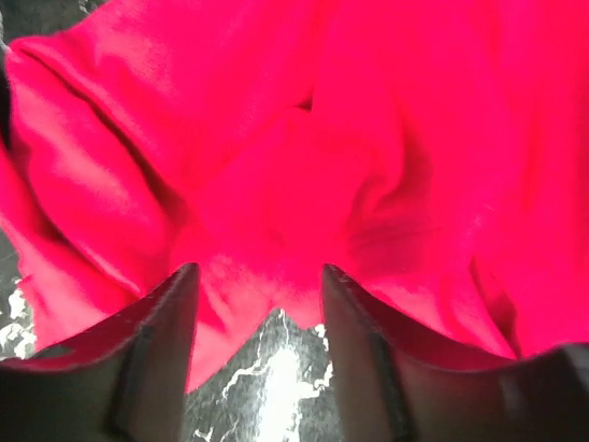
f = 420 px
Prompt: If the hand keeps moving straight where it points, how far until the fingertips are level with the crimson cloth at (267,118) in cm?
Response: 4.5

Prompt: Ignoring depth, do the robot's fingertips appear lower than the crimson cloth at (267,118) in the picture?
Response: yes

